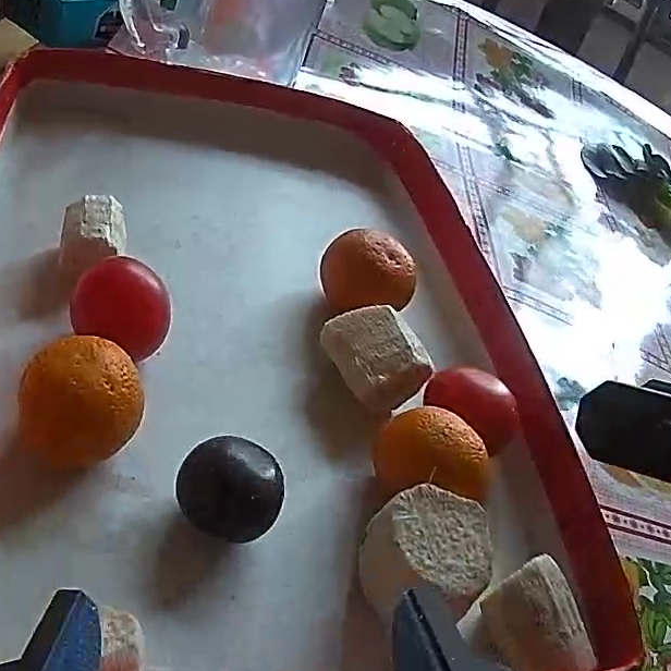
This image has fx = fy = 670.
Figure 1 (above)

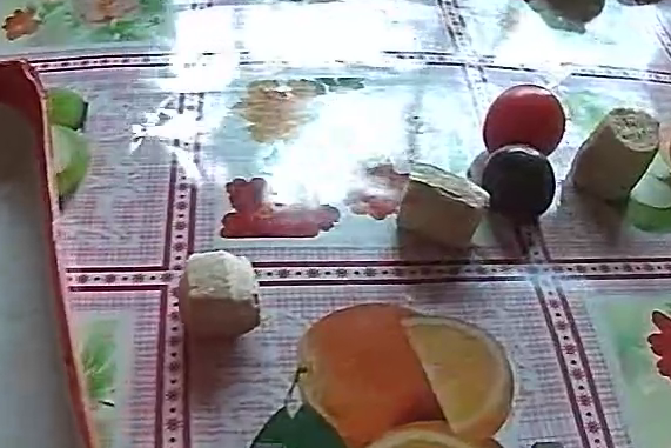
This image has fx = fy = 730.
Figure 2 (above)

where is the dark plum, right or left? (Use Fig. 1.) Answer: Left
